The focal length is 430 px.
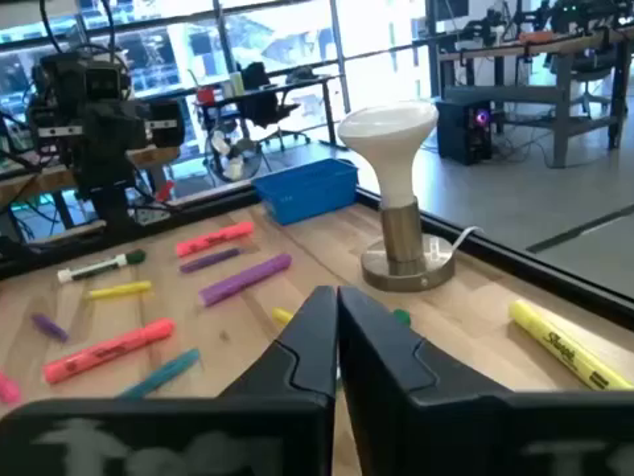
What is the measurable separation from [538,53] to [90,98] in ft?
9.930

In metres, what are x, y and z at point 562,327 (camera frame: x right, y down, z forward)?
(0.197, 0.072, 0.353)

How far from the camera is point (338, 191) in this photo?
66.8 cm

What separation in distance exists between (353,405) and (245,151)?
4.015m

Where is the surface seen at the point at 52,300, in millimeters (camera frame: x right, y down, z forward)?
(-348, 83, 549)

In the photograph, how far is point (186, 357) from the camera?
1.254 feet

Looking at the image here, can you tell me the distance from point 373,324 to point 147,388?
33.1cm

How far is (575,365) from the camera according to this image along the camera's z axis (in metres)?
0.297

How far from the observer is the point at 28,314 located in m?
0.524

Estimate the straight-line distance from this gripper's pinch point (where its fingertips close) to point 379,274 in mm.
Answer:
340

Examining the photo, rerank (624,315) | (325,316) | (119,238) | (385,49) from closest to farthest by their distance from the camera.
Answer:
(325,316) → (624,315) → (119,238) → (385,49)

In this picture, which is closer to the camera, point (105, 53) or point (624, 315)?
point (624, 315)

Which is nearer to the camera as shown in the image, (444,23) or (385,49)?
(444,23)

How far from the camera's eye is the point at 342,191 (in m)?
0.672

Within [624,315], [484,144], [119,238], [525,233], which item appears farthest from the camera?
[484,144]

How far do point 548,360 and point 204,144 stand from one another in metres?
4.074

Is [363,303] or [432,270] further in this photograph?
[432,270]

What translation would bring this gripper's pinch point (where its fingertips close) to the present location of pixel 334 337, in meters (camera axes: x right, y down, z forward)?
(-0.003, 0.000, -0.033)

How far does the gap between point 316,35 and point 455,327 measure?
4630mm

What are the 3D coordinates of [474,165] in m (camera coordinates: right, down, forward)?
(1.280, -0.585, 3.534)

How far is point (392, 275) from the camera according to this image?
436mm

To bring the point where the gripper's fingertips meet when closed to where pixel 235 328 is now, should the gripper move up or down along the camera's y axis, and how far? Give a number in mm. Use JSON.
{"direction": "down", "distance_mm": 72}

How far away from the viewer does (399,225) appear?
438 mm

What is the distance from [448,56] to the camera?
12.038 feet

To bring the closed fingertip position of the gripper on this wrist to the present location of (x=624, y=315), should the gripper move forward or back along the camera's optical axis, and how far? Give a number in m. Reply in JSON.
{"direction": "forward", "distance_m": 0.229}

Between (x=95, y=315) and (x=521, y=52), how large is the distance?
323.0 centimetres

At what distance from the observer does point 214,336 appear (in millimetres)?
417
